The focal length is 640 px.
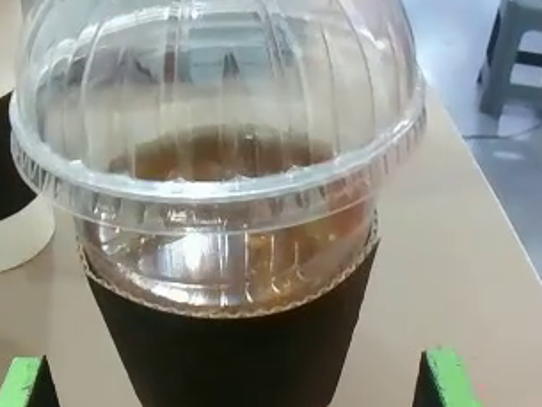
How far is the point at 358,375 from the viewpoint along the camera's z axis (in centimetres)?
25.0

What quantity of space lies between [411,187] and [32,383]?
0.269 m

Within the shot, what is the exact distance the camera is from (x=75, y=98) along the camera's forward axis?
110 mm

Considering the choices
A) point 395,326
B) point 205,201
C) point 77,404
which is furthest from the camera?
point 395,326

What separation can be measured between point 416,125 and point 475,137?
206.6 centimetres

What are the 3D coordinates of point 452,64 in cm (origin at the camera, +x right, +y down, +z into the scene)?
(74.6, -56.4, 252.4)

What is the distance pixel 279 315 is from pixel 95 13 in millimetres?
71

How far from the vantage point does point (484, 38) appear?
2755 millimetres

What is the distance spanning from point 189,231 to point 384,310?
18.5 cm

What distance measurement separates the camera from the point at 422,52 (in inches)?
102.73

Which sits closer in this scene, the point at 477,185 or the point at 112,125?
the point at 112,125

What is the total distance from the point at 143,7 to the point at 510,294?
23.5 centimetres

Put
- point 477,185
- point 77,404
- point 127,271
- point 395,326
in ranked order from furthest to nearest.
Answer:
point 477,185 > point 395,326 > point 77,404 > point 127,271

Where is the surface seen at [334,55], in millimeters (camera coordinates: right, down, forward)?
(11, -26, 111)

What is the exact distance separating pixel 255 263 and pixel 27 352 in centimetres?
17.9

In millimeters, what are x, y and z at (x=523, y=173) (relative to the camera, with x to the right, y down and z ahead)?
(788, -91, 1901)

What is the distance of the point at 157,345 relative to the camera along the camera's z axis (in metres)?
0.142

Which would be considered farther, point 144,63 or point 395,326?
point 395,326

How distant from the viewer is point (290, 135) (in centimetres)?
10.9

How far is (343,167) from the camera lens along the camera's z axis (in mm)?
110

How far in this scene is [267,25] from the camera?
0.108 m

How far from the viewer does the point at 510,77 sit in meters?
2.277
